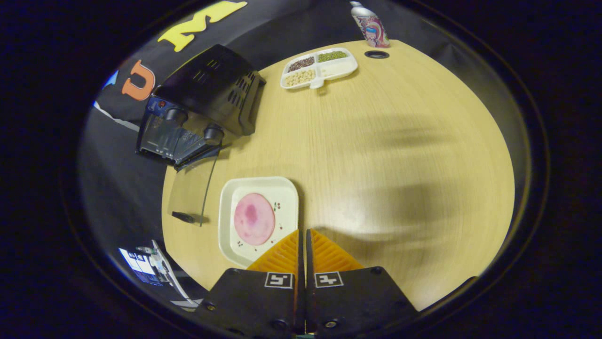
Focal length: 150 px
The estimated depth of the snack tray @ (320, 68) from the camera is 22.8 centimetres.
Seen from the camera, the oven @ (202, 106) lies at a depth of 16.5 centimetres.
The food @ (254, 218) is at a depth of 19.6 centimetres.
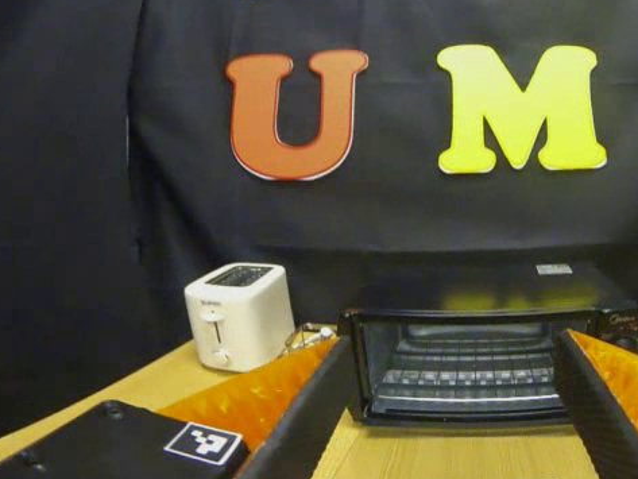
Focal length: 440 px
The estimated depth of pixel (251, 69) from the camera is 84.6 centimetres.
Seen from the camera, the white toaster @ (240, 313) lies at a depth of 62.2 centimetres.
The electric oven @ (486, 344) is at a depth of 59.2 centimetres.
